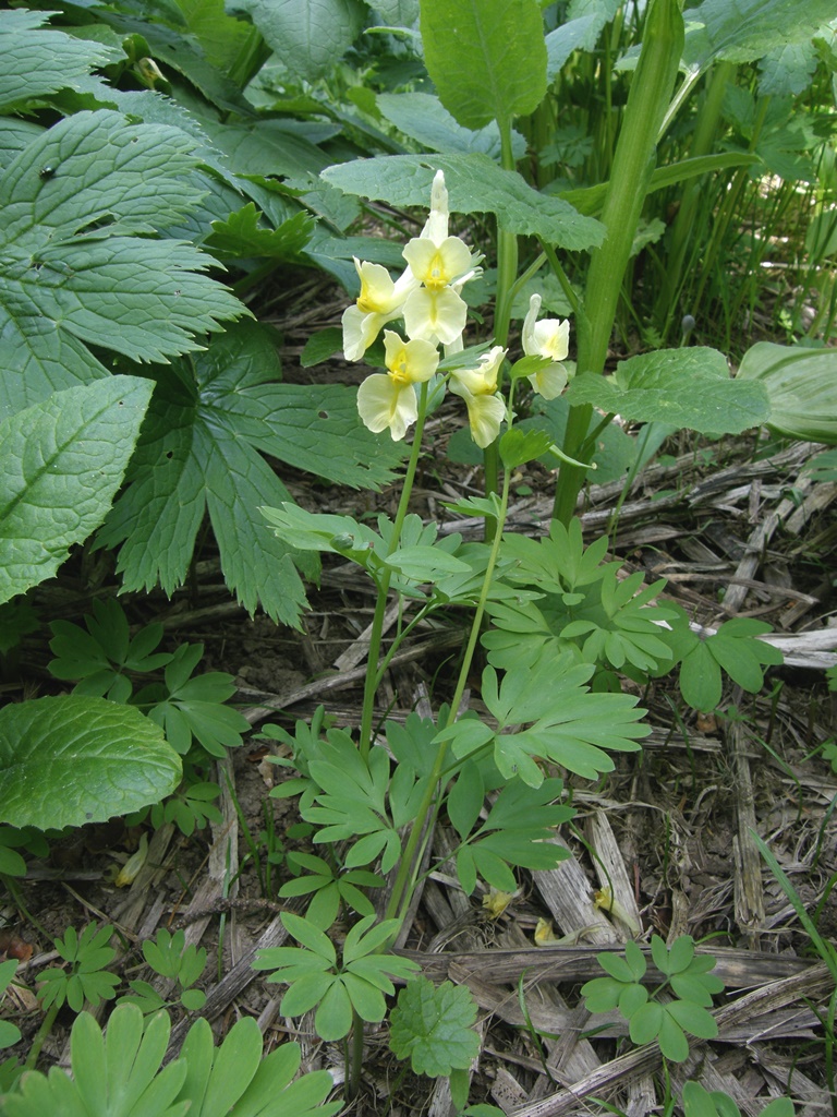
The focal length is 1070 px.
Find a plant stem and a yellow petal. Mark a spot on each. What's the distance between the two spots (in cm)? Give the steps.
Plant stem: pixel (451, 718), depth ~ 28.1 cm
Yellow petal: pixel (437, 261), depth ~ 26.4 cm
Offset across the image ~ 11.6 cm
Depth offset = 28.1 - 26.4 = 1.7 cm
Distance = sqrt(offset across the image**2 + depth offset**2) = sqrt(11.6**2 + 1.7**2) = 11.7 cm
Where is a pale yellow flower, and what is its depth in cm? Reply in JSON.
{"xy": [397, 385], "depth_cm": 26.9}
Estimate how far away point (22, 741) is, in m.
0.293
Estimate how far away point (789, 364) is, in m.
0.385
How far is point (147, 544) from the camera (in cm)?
32.1
